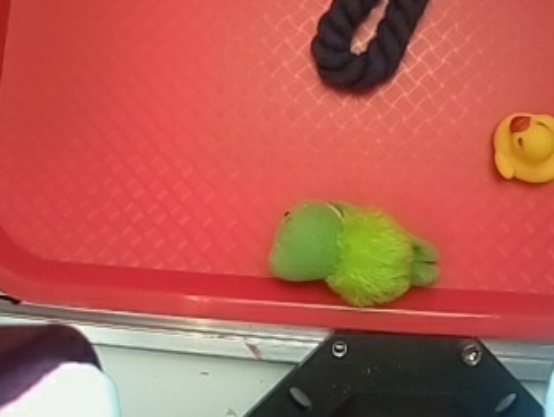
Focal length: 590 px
What is the distance between the camera and the green plush toy at 352,249? (in centimetres)
roughly 25.5 cm
what is distance of the spot at 136,181 to the camera
(in centimetres)
roughly 29.4 cm
How far does the green plush toy at 352,249 sit from the spot at 517,323? (in centimetres)
roughly 8.4 cm
What's the camera's distance to the red tray at 38,267? (in centimetres)
roughly 29.3 cm
If I'm looking through this camera, how far away is the spot at 8,42? (in centimetres)
roughly 29.9 cm
does the camera sit more than 10 cm from the spot at 340,126
yes
Estimate how far the red tray at 38,267 lies from the spot at 131,11 in the physical scene. (in centimetres)
roughly 13.4 cm
40 cm — is the spot at 517,323 closer than that to the camera?
yes
